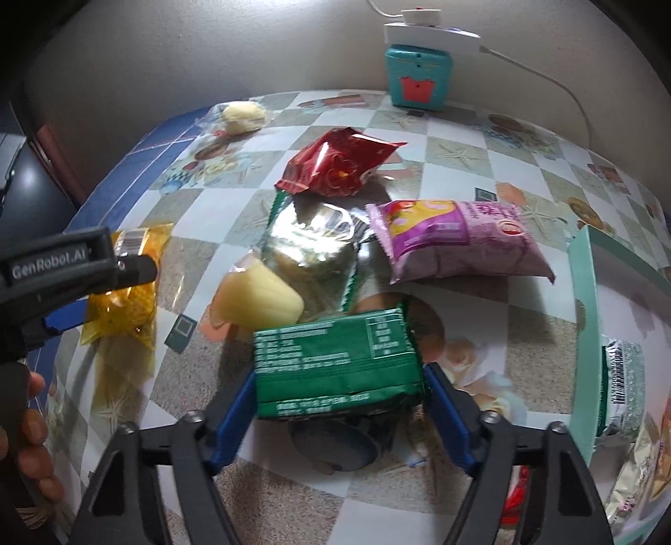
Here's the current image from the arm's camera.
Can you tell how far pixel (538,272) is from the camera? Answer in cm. 11
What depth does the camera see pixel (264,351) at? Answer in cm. 11
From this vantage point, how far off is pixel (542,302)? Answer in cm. 13
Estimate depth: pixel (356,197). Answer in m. 0.18
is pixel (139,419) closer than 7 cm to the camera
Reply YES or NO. NO
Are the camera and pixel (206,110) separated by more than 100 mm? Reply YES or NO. YES
